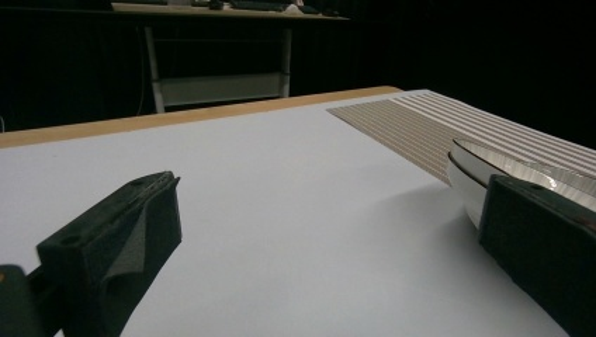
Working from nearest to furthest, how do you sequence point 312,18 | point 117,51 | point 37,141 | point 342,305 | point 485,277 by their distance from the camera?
1. point 342,305
2. point 485,277
3. point 37,141
4. point 312,18
5. point 117,51

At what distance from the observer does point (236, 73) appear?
68.30 inches

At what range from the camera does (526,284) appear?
71 millimetres

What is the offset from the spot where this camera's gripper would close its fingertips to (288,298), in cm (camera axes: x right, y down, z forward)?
(-1.6, 8.0, 9.3)

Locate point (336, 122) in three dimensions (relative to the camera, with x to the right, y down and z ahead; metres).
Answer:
(0.060, -0.072, 0.478)

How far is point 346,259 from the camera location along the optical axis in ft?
0.790

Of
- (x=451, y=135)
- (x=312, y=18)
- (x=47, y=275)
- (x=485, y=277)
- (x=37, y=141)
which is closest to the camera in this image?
(x=47, y=275)

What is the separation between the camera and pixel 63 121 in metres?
1.389

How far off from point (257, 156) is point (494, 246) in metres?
0.309

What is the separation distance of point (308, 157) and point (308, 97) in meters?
0.246

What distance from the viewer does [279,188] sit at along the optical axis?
31.6cm

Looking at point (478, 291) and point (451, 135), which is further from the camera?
point (451, 135)

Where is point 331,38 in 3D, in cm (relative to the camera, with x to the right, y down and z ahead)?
(18.0, -71.6, 167.1)

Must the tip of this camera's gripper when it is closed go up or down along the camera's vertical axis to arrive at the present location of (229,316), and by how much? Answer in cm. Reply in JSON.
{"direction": "down", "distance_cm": 8.6}

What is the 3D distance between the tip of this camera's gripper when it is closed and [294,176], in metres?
0.226

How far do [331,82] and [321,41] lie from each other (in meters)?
0.253

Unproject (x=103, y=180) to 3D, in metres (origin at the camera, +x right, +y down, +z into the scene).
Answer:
(-0.199, 0.012, 0.309)

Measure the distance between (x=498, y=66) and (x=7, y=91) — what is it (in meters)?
1.867

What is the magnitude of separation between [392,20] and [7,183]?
4.231 feet

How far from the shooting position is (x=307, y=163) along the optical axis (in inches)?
14.29

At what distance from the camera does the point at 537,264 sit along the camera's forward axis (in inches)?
2.68

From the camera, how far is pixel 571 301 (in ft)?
0.202

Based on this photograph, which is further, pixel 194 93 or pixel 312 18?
pixel 194 93

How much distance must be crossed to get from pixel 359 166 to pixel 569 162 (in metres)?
0.303

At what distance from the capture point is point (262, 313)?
19.4 cm

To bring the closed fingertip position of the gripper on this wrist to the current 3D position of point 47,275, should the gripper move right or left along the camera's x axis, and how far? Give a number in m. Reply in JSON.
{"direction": "left", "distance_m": 0.055}

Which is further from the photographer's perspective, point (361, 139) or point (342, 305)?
point (361, 139)
